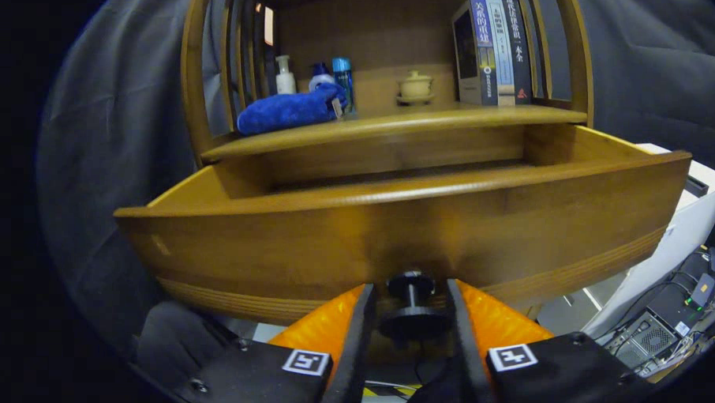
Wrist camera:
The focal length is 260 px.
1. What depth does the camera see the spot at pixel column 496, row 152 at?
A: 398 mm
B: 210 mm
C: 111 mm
A
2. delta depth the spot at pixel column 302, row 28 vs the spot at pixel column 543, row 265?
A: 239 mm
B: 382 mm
B
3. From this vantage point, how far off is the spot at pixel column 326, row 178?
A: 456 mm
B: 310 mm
A
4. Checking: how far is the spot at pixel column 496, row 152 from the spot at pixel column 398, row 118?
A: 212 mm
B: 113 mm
A
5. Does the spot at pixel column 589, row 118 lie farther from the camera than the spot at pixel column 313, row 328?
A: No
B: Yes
B
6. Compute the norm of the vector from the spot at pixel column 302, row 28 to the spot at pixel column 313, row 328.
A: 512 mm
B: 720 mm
B
